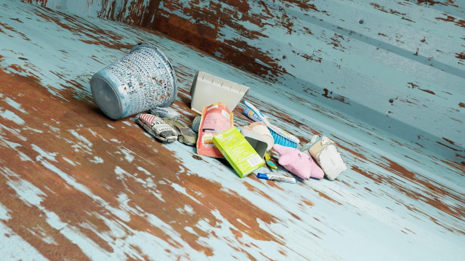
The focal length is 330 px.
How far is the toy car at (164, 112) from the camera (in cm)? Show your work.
Endpoints: (148, 109), (180, 115)
Real span ~ 11.6 cm
Span in the image = sqrt((180 - 148)**2 + (115 - 109)**2) = 33 px
Distance from the camera = focal length * real span / span in the image = 330 * 11.6 / 33 = 116.0 cm
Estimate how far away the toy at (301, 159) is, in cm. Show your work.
Endpoints: (272, 148), (323, 175)
Real span ~ 20.1 cm
Span in the image = sqrt((323 - 272)**2 + (175 - 148)**2) = 58 px
Distance from the camera = focal length * real span / span in the image = 330 * 20.1 / 58 = 114.4 cm
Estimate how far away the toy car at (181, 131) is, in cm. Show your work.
Endpoints: (161, 118), (196, 143)
Real span ~ 13.9 cm
Span in the image = sqrt((196 - 161)**2 + (143 - 118)**2) = 43 px
Distance from the camera = focal length * real span / span in the image = 330 * 13.9 / 43 = 106.7 cm
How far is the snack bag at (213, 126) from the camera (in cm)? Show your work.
Endpoints: (221, 102), (210, 156)
Real span ~ 18.0 cm
Span in the image = sqrt((221 - 210)**2 + (156 - 102)**2) = 55 px
Distance from the camera = focal length * real span / span in the image = 330 * 18.0 / 55 = 108.0 cm
